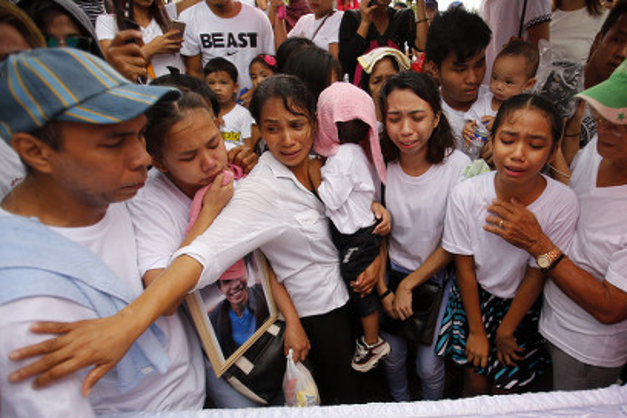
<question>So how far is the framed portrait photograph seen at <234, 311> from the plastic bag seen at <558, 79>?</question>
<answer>110.2 cm.</answer>
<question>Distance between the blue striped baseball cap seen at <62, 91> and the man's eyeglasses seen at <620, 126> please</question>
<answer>103.0 cm.</answer>
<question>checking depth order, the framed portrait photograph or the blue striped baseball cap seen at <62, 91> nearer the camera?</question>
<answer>The blue striped baseball cap.</answer>
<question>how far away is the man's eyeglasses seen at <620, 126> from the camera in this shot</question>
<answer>91.7 cm.</answer>
